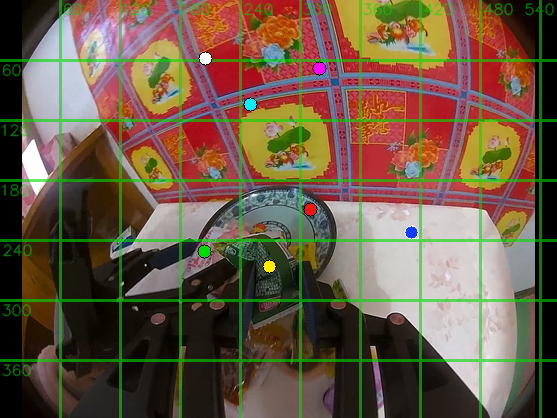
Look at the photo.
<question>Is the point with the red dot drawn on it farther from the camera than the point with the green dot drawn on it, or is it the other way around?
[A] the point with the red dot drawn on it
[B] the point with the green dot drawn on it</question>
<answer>A</answer>
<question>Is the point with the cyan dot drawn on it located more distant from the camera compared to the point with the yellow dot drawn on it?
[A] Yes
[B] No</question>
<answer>A</answer>
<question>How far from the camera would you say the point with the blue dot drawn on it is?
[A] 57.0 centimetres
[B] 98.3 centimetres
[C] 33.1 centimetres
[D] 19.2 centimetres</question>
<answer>D</answer>
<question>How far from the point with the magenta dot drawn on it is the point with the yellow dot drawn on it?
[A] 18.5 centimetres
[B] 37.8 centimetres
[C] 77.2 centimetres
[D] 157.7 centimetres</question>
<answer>A</answer>
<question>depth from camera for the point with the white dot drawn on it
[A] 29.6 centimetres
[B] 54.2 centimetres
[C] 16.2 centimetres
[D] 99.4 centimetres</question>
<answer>C</answer>
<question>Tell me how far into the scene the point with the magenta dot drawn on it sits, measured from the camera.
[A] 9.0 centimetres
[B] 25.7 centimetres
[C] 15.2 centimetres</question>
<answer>C</answer>
